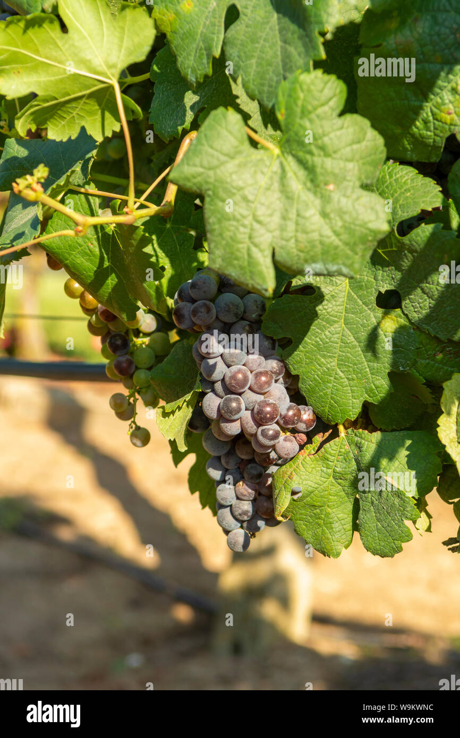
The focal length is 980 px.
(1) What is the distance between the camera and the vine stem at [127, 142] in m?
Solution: About 0.542 m from the camera.
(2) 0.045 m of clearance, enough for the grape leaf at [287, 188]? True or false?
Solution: False
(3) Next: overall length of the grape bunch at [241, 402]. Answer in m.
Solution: 0.156 m end to end.
